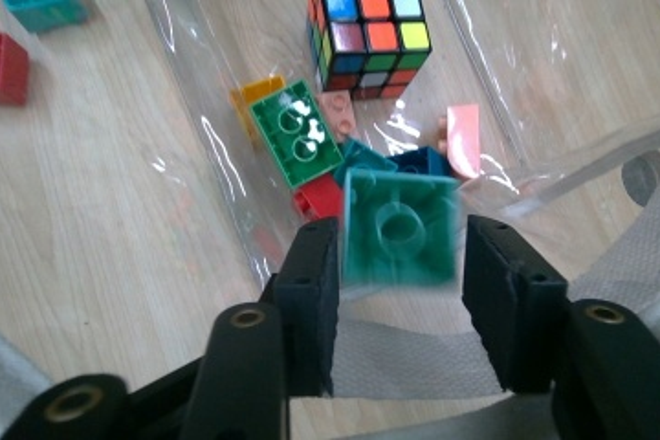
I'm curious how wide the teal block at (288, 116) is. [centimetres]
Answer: The teal block at (288, 116): about 3.1 cm.
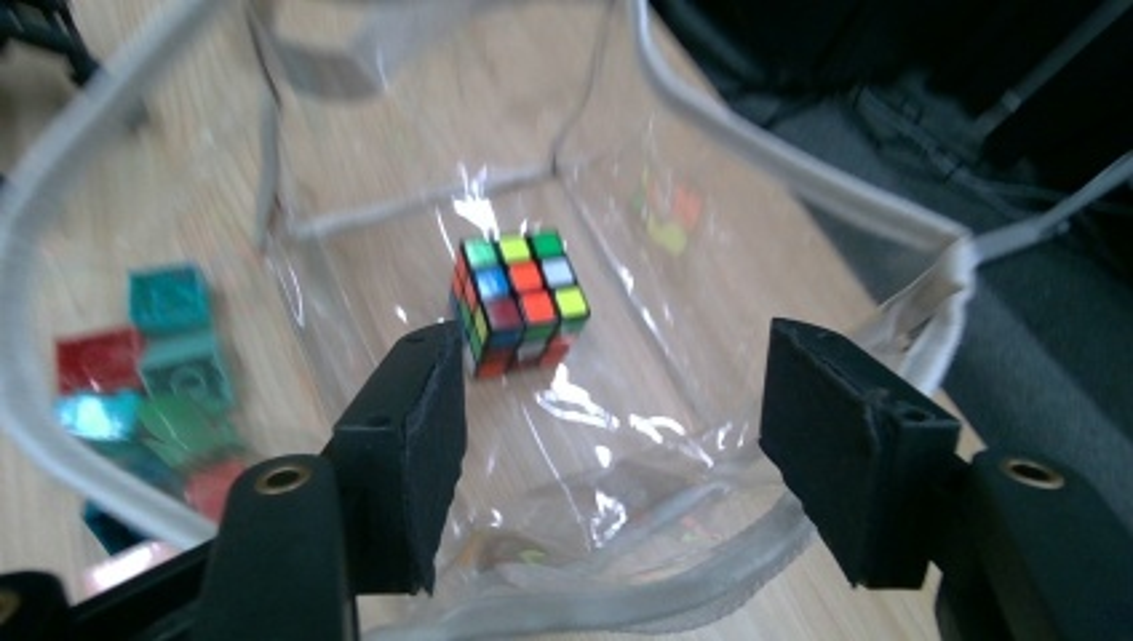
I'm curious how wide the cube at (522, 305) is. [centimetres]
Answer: The cube at (522, 305): about 7.4 cm.
